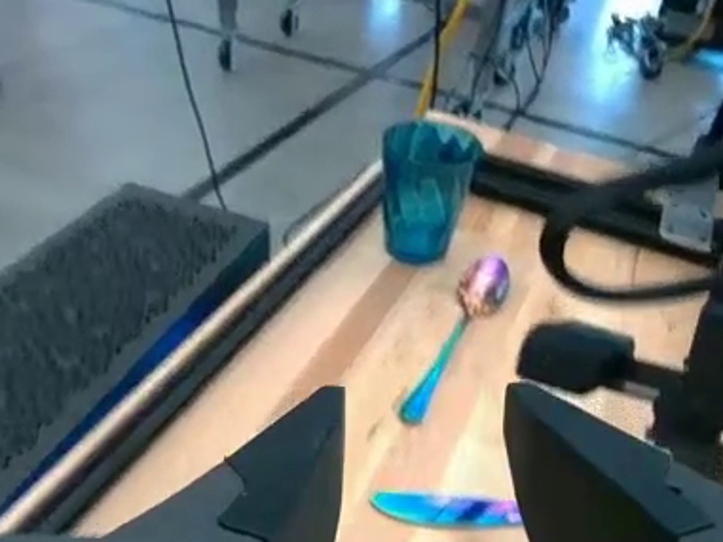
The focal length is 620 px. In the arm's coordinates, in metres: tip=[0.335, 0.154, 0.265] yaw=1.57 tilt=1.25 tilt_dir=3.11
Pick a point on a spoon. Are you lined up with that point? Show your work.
Spoon: pixel (482, 287)
Going straight down, the gripper lands: below the image
Gap right in the image ~ 0.102 m
Gap up in the image ~ 0.359 m
Image right, in the arm's axes = (cos(yaw), sin(yaw)) = (cos(1.57), sin(1.57)) = (0.001, 1.000)
Image up, in the arm's axes = (-sin(yaw), cos(yaw)) = (-1.000, 0.001)
Move = gap right * image right + gap up * image up = 0.102 * (0.001, 1.000) + 0.359 * (-1.000, 0.001) = (-0.359, 0.102) m
Target = tip + move = (0.335, 0.154) + (-0.359, 0.102) = (-0.024, 0.256) m
Length of the move = sqrt((-0.359)**2 + 0.102**2) = 0.373 m
Lined up (within 0.02 m)? 0.373 >= 0.02, so no
